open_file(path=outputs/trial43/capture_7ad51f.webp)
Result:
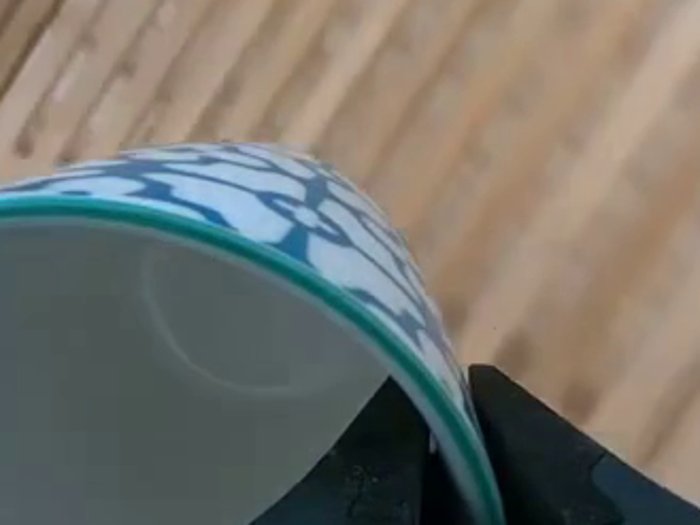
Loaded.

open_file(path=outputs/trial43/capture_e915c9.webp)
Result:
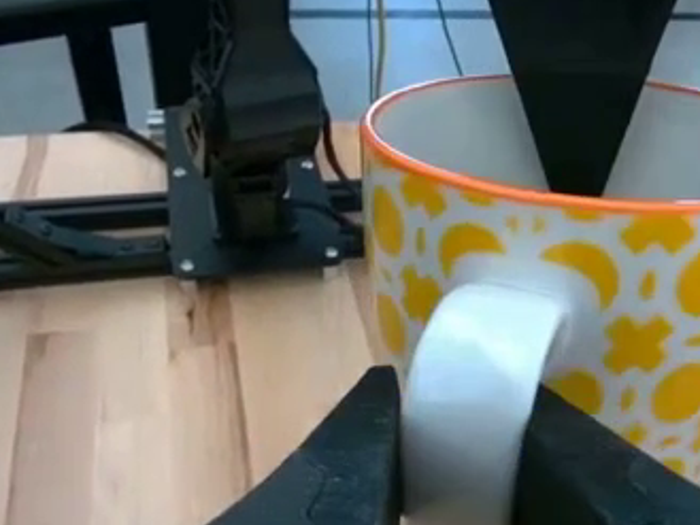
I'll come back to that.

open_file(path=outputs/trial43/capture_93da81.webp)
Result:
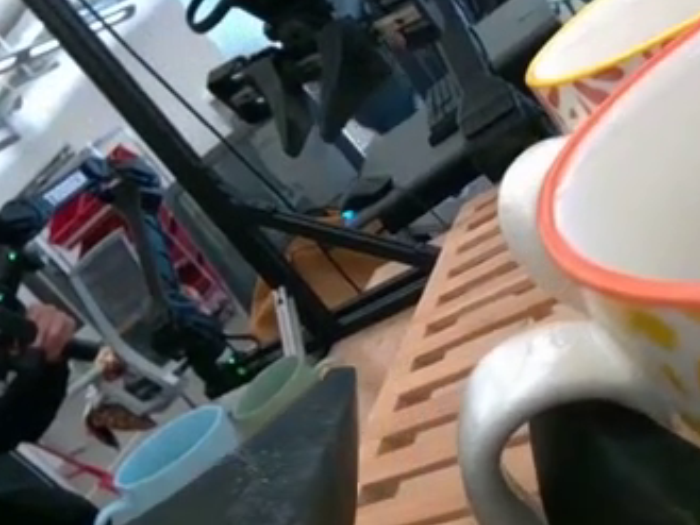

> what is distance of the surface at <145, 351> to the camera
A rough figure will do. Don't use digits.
Three hundred twelve centimetres
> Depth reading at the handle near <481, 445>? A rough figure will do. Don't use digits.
Nine centimetres
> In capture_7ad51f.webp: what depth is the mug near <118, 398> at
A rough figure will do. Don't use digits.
Fourteen centimetres
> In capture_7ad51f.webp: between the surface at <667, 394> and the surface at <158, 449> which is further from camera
The surface at <667, 394>
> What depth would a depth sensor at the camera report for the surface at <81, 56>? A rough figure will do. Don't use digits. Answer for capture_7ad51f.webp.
Fifty-six centimetres
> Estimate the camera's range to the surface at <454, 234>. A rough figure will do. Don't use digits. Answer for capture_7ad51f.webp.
Forty-three centimetres
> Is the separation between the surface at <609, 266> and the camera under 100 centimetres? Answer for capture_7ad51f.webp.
Yes
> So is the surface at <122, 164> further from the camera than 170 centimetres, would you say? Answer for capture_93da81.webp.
No
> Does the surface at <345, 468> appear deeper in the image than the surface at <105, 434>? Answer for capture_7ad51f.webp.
No
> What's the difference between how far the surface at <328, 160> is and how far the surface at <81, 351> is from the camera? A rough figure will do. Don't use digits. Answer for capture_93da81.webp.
Seventy-six centimetres
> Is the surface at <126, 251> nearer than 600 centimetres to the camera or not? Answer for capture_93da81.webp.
Yes
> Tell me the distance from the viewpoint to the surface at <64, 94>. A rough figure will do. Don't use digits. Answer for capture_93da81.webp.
Five hundred three centimetres
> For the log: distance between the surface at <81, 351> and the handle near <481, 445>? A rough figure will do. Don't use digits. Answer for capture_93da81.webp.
Ninety-six centimetres
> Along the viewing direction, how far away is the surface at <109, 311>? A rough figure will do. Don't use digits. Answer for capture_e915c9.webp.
Fifty-one centimetres
